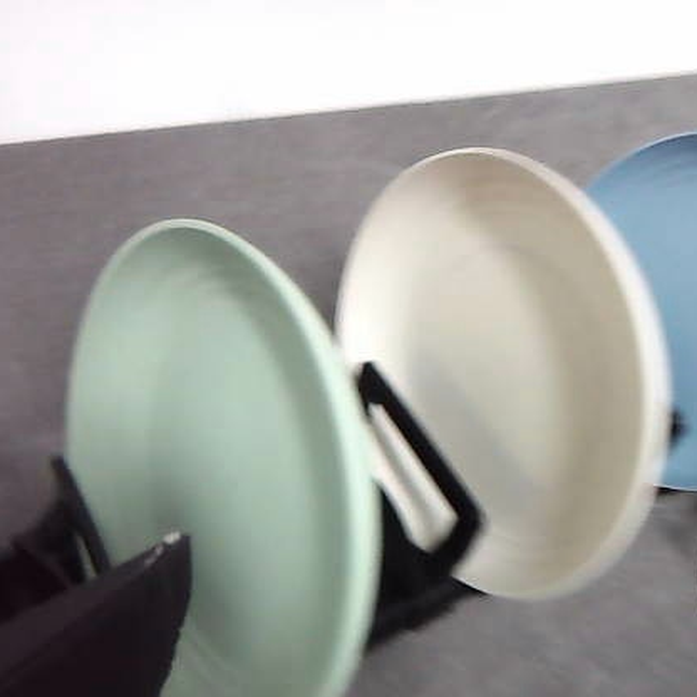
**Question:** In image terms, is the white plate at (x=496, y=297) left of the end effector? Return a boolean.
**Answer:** False

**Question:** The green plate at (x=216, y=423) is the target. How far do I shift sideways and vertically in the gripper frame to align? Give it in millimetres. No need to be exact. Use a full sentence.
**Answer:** To center the green plate at (x=216, y=423) on the tool axis, the gripper moves 96 mm to the left and 45 mm down.

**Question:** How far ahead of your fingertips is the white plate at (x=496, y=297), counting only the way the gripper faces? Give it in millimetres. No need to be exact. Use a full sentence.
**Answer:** Measured along the approach axis, the fingertips are short of the white plate at (x=496, y=297) by 246 mm.

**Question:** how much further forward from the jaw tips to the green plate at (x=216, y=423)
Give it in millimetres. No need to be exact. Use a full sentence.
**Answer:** Counting only the direction the gripper points, the green plate at (x=216, y=423) is ahead of the jaw tips by 174 mm.

